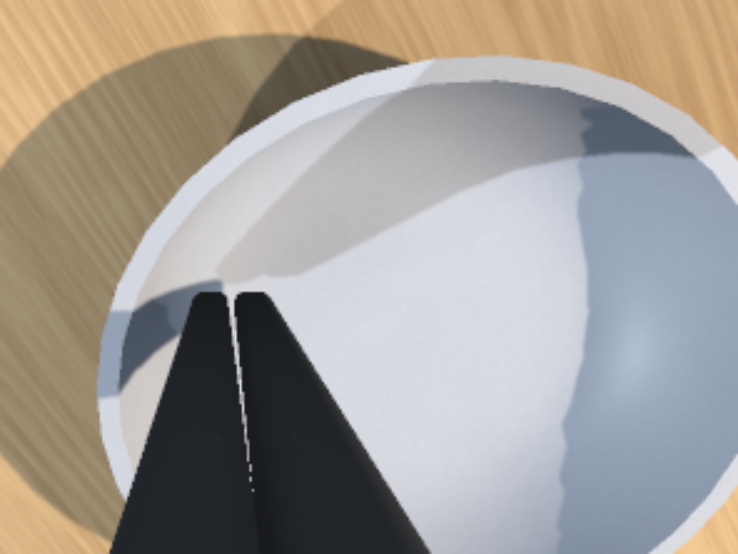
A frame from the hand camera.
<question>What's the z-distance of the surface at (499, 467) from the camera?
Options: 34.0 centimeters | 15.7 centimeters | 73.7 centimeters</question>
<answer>15.7 centimeters</answer>
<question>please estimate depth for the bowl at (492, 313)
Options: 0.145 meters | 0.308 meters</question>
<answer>0.145 meters</answer>
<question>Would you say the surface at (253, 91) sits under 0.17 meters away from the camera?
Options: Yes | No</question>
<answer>Yes</answer>
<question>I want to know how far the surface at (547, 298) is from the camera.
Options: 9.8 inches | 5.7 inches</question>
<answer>5.7 inches</answer>
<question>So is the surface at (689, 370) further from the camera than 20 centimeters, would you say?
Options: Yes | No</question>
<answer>No</answer>
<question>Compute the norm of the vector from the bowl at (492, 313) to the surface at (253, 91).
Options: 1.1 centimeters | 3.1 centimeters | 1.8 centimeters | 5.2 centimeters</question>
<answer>5.2 centimeters</answer>
